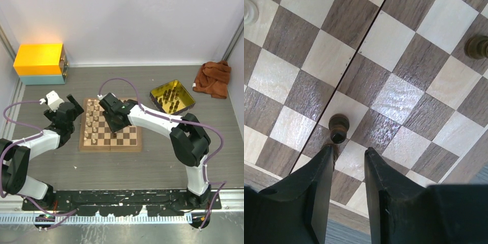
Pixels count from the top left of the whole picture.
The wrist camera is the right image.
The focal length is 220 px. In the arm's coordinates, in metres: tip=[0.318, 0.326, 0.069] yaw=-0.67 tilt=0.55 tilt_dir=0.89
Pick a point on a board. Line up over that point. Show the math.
Board: at (403, 97)
Spot straight below the gripper: (347, 135)
Offset right in the image ≈ 0.043 m
Offset up in the image ≈ 0.031 m
Image right, in the arm's axes = (cos(yaw), sin(yaw)) = (cos(-0.67), sin(-0.67)) = (0.784, -0.621)
Image up, in the arm's axes = (-sin(yaw), cos(yaw)) = (0.621, 0.784)
Move = offset right · image right + offset up · image up = 0.043 · (0.784, -0.621) + 0.031 · (0.621, 0.784) = (0.053, -0.002) m
Goal = tip + move = (0.318, 0.326) + (0.053, -0.002) = (0.371, 0.324) m
Distance to move = √(0.053² + (-0.002)²) = 0.053 m
Lined up already (within 0.02 m)? 0.053 ≥ 0.02, so no
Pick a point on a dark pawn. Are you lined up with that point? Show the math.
Dark pawn: at (338, 128)
Spot straight below the gripper: (347, 135)
Offset right in the image ≈ -0.006 m
Offset up in the image ≈ 0.013 m
Image right, in the arm's axes = (cos(yaw), sin(yaw)) = (cos(-0.67), sin(-0.67)) = (0.784, -0.621)
Image up, in the arm's axes = (-sin(yaw), cos(yaw)) = (0.621, 0.784)
Move = offset right · image right + offset up · image up = -0.006 · (0.784, -0.621) + 0.013 · (0.621, 0.784) = (0.003, 0.014) m
Goal = tip + move = (0.318, 0.326) + (0.003, 0.014) = (0.321, 0.340) m
Distance to move = √(0.003² + 0.014²) = 0.014 m
Lined up (within 0.02 m)? 0.014 < 0.02, so yes
